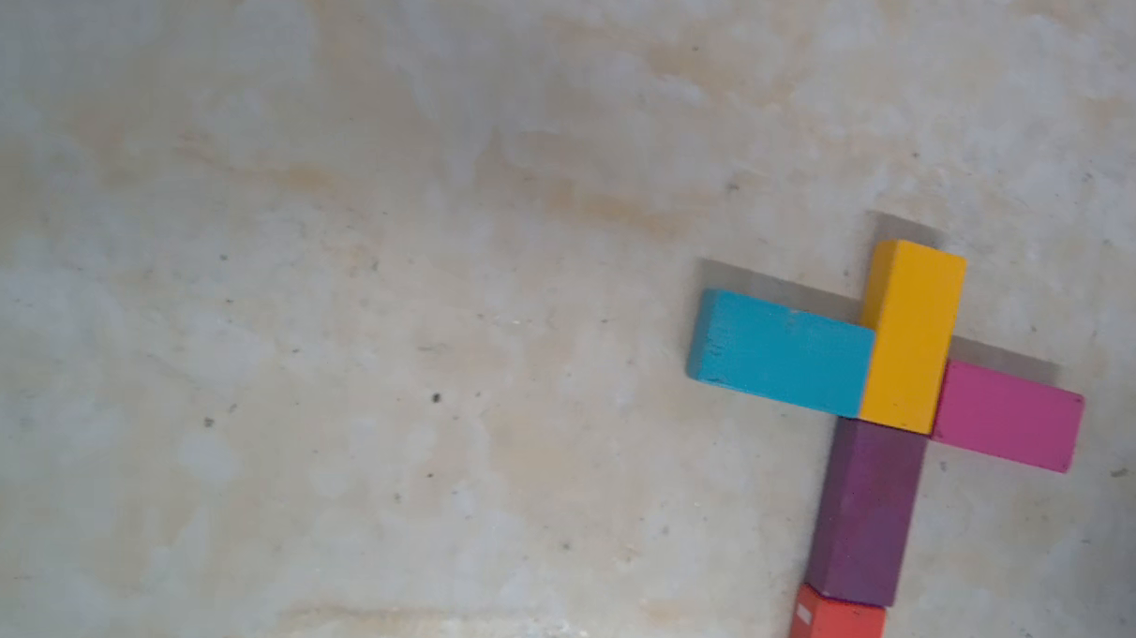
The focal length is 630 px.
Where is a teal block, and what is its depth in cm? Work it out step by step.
Location: (768, 350)
Edges: (694, 331), (866, 374)
Span in the image = sqrt((866 - 694)^2 + (374 - 331)^2) = 177 px
Actual span ≈ 6.2 cm
Depth = focal length * actual span / span in the image = 630 * 6.2 / 177 = 22.1 cm
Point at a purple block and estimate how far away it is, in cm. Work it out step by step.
Location: (874, 464)
Edges: (820, 504), (910, 522)
Span in the image = sqrt((910 - 820)^2 + (522 - 504)^2) = 92 px
Actual span ≈ 3.2 cm
Depth = focal length * actual span / span in the image = 630 * 3.2 / 92 = 21.9 cm
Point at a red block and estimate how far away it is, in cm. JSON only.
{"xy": [836, 631], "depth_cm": 21.7}
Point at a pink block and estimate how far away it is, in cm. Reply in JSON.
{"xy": [1005, 417], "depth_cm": 22.7}
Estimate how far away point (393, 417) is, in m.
0.201
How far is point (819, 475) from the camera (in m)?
0.229
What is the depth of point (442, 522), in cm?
20.5
